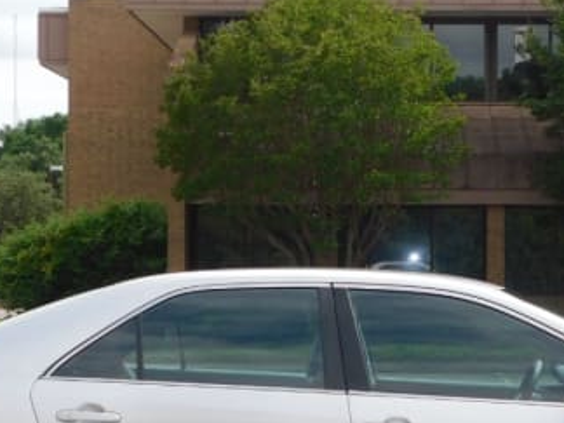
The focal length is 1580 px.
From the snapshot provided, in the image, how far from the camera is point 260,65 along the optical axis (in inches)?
1130

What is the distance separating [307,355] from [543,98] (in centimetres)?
2692

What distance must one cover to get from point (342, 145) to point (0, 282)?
11.9m

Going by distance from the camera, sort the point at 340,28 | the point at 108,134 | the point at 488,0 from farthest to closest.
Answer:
the point at 108,134
the point at 488,0
the point at 340,28

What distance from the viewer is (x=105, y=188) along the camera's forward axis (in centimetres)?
4634

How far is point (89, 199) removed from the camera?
4621cm

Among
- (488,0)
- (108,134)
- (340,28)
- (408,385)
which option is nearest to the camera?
(408,385)

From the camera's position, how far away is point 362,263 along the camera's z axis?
1232 inches

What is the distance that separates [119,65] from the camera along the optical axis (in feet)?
153

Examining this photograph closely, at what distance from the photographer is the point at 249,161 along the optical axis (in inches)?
1144

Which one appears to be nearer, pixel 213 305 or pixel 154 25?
pixel 213 305

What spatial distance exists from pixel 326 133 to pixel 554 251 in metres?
8.39

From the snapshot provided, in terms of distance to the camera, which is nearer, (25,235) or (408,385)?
(408,385)

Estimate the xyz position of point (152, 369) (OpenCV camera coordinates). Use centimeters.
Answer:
(-51, 63, 630)

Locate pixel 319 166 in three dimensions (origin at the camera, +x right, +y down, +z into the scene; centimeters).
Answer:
(68, -83, 2881)

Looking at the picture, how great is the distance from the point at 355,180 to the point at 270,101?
2166 mm

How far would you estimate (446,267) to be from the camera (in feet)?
114

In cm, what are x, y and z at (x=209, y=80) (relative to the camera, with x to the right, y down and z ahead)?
(-133, -242, 2946)

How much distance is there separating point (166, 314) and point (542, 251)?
1144 inches

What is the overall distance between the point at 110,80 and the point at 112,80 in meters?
0.05

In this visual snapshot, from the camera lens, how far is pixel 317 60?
28.1 metres

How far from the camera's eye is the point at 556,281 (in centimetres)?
3479
